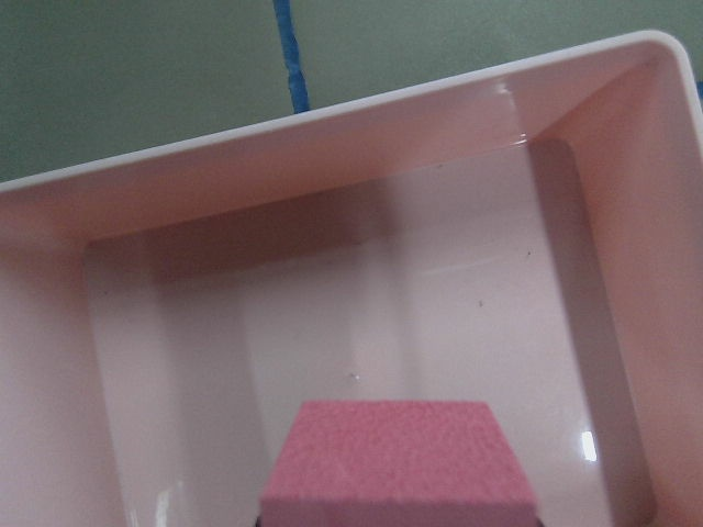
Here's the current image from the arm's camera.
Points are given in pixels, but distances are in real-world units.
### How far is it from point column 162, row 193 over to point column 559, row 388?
23.9 cm.

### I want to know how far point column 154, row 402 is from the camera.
30.8 cm.

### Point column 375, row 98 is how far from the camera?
20.2 cm.

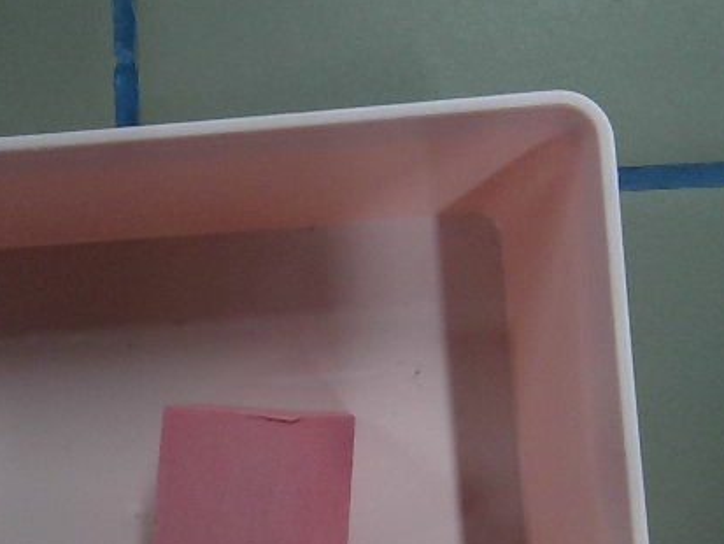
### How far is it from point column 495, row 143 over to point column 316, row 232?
9.6 cm.

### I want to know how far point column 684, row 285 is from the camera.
33.3 cm.

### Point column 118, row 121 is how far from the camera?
33.7 cm.

